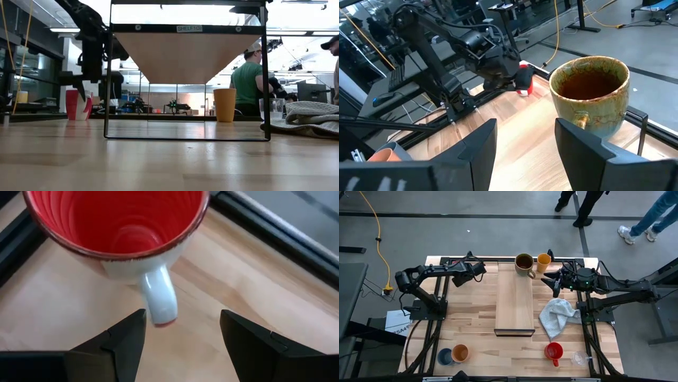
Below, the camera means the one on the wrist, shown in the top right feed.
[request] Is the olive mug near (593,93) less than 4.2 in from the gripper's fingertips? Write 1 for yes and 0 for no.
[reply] 0
